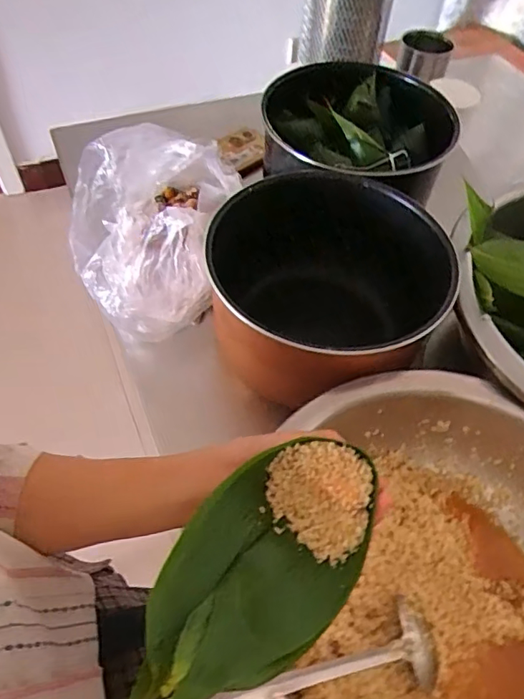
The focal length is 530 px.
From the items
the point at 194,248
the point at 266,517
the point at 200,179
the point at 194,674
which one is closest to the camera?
the point at 194,674

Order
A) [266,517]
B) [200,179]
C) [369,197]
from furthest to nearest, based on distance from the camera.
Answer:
[200,179] > [369,197] > [266,517]

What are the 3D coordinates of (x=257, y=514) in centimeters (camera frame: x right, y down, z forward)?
(-0.3, 10.2, 32.8)

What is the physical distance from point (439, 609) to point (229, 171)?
0.540m

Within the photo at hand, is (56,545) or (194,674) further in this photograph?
(56,545)

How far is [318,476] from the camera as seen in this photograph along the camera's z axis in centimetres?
32.8

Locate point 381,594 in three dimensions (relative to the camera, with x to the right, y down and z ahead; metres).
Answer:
(0.095, 0.194, 0.423)

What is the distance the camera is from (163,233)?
50.8cm

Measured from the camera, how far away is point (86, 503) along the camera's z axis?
0.349 meters

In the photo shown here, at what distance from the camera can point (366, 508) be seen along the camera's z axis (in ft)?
1.058

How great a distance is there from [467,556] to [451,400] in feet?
0.442

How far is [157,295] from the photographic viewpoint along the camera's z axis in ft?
1.891

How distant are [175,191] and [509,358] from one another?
0.456m

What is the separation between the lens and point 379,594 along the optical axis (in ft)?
1.374

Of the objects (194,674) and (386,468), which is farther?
(386,468)

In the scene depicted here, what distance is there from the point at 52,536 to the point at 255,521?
0.136 metres

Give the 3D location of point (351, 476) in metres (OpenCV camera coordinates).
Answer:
(0.056, 0.079, 0.332)

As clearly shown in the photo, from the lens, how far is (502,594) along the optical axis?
17.54 inches

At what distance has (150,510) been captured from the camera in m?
0.340

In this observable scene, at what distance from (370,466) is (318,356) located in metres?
0.121

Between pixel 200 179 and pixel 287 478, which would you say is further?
pixel 200 179

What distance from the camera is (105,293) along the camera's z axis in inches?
21.71

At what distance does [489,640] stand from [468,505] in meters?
0.113
